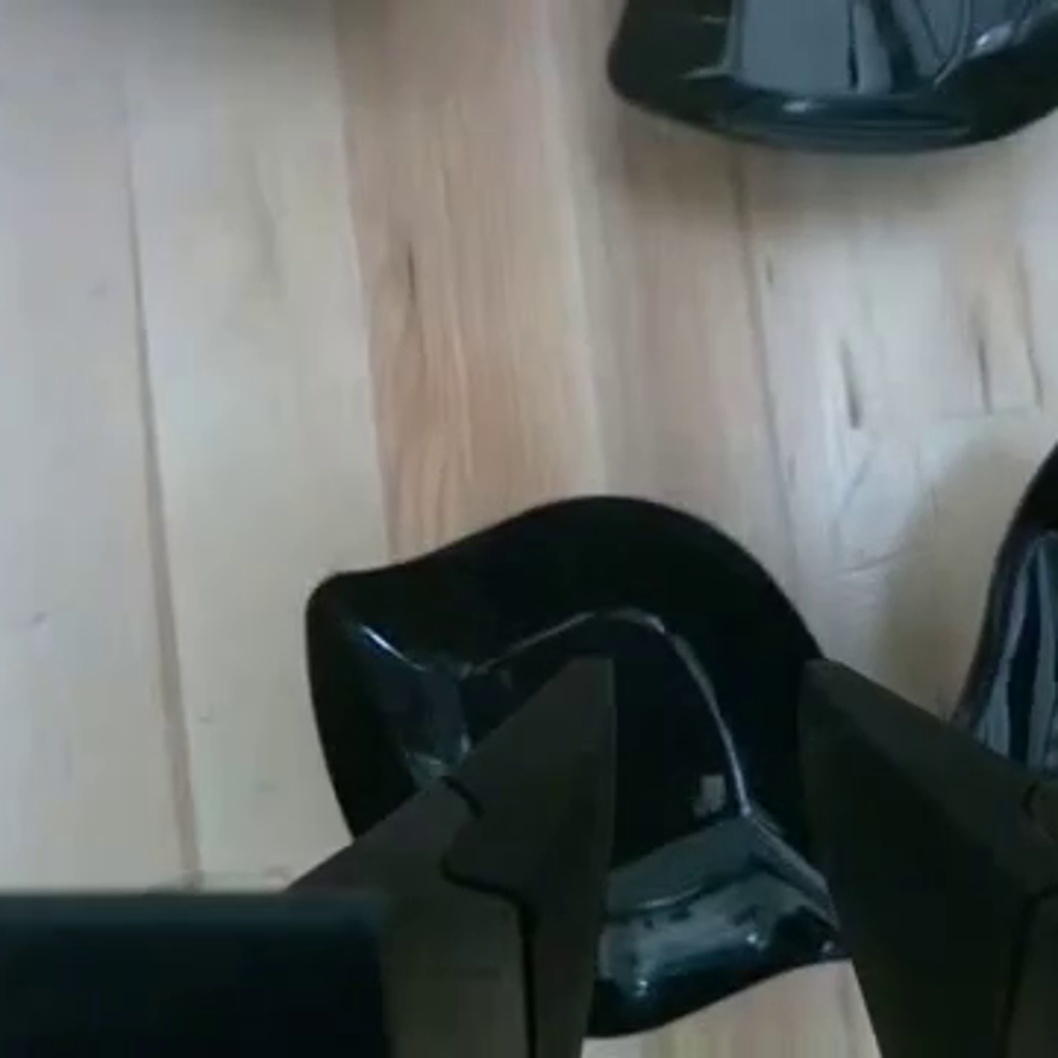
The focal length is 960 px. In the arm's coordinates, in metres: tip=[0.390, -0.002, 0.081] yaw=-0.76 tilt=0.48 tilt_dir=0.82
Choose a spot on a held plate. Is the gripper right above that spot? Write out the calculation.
Held plate: at (562, 630)
Spot straight below the gripper: (678, 678)
Error right in the picture ≈ -0.020 m
Error up in the picture ≈ 0.008 m
Picture right, in the arm's axes = (cos(yaw), sin(yaw)) = (cos(-0.76), sin(-0.76)) = (0.725, -0.689)
Picture up, in the arm's axes = (-sin(yaw), cos(yaw)) = (0.689, 0.725)
Move = error right × picture right + error up × picture up = -0.020 × (0.725, -0.689) + 0.008 × (0.689, 0.725) = (-0.009, 0.020) m
New position = tip + move = (0.390, -0.002) + (-0.009, 0.020) = (0.381, 0.018) m
Distance to move = √((-0.009)² + 0.020²) = 0.022 m
Lined up (within 0.02 m)? 0.022 ≥ 0.02, so no
